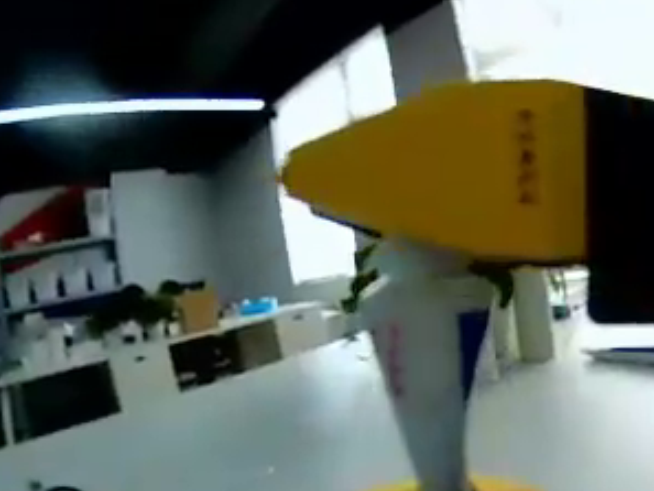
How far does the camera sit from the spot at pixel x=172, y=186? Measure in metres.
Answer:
5.268 m
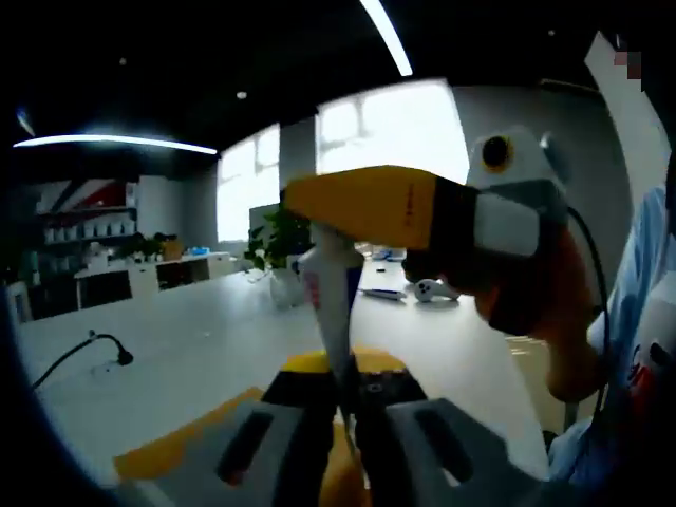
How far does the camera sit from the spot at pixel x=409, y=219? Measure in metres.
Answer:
0.065 m
